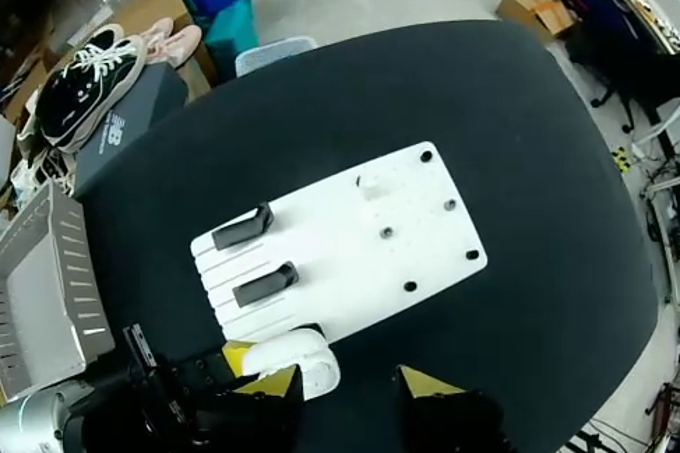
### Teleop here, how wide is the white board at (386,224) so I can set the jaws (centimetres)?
around 16.0 centimetres

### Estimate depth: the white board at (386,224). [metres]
around 0.307 metres

